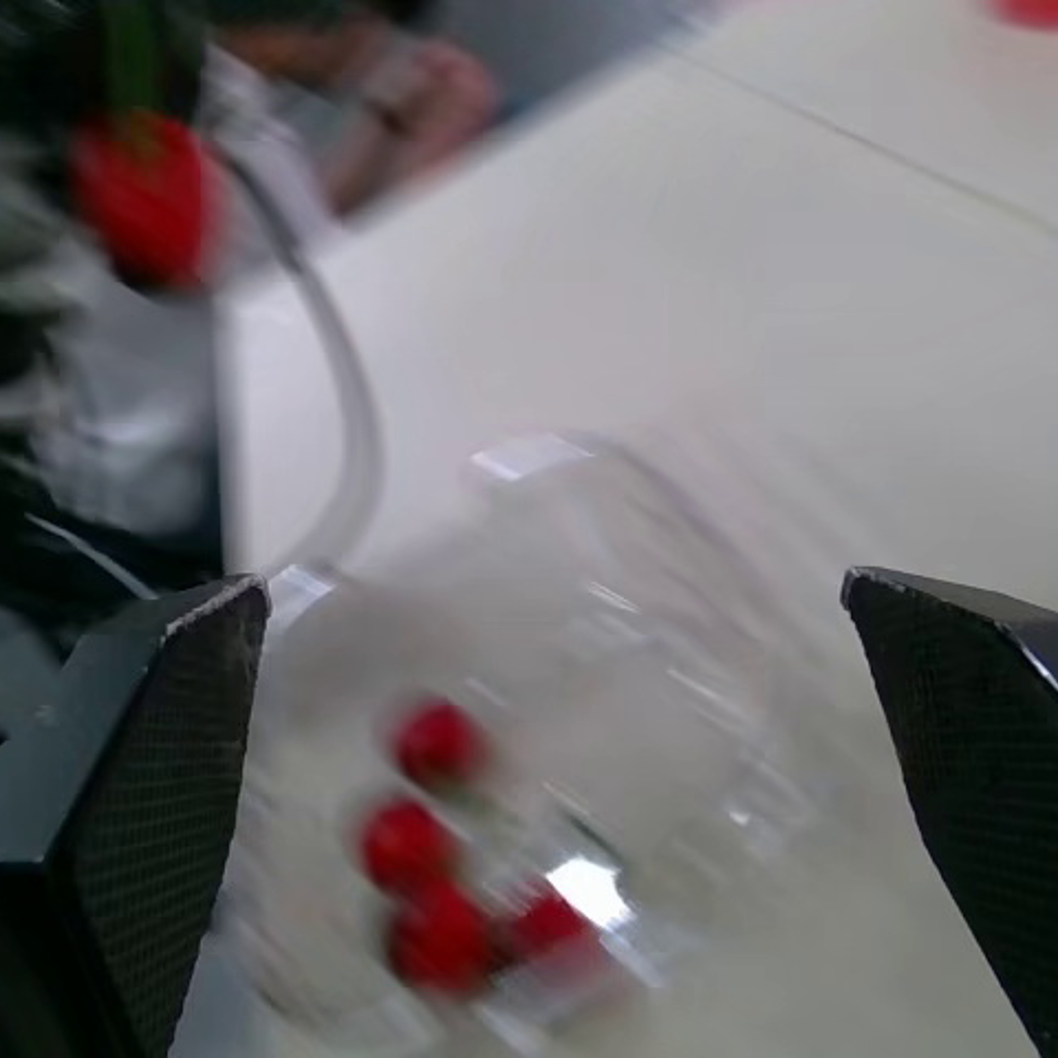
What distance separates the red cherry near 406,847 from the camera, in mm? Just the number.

263

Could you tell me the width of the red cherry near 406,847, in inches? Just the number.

1.1

